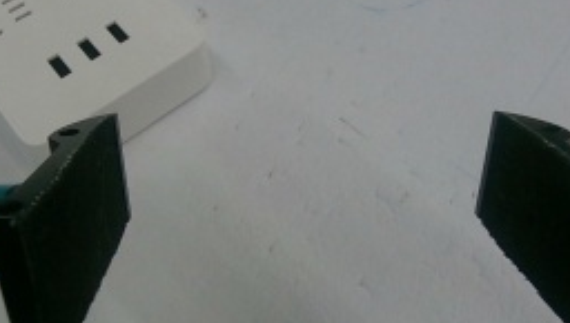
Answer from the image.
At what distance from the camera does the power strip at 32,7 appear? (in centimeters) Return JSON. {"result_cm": 20.8}
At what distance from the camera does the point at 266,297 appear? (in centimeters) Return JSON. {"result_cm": 18.4}
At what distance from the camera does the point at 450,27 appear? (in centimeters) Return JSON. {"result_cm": 25.3}
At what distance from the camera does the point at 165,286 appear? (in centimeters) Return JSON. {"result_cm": 18.4}
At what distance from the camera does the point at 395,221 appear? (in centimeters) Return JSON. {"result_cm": 20.1}
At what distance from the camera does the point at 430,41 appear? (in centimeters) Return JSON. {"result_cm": 24.8}
